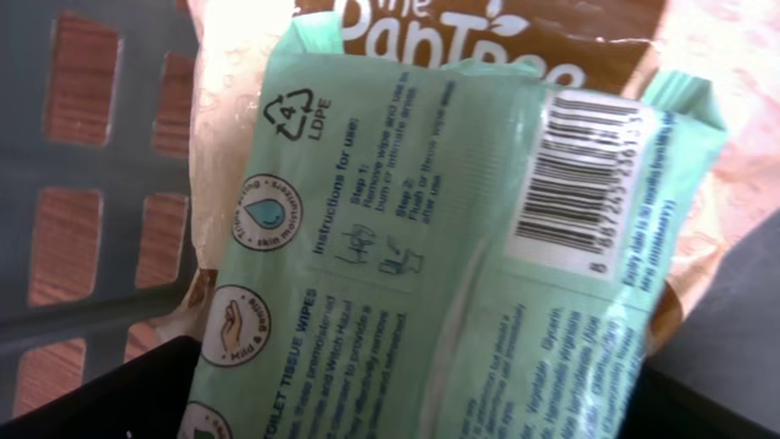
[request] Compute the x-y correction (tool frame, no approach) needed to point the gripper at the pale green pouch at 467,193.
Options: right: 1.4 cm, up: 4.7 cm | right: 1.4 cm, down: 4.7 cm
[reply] right: 1.4 cm, up: 4.7 cm
